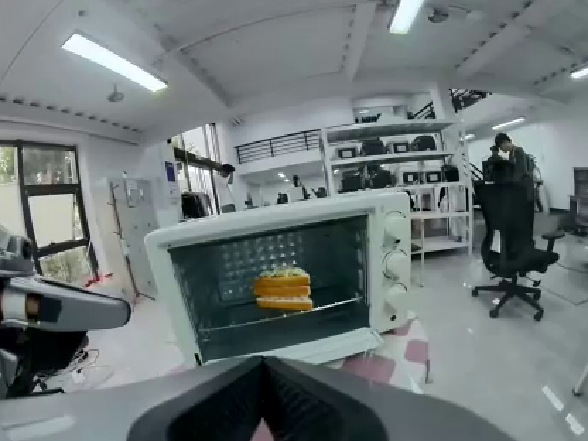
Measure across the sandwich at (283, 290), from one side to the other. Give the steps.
Actual size ≈ 7.8 cm
Edges: (283, 267), (283, 310)
Size in pixels = 310 - 267 = 43 px
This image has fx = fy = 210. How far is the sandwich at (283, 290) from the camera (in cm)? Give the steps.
Distance from the camera = focal length × actual size / size in pixels = 210 × 7.8 / 43 = 38.1 cm
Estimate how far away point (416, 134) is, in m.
2.456
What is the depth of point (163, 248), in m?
0.289
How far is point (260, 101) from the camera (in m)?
2.924
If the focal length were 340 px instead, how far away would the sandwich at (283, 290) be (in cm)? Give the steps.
Distance from the camera = focal length × actual size / size in pixels = 340 × 7.8 / 43 = 61.7 cm
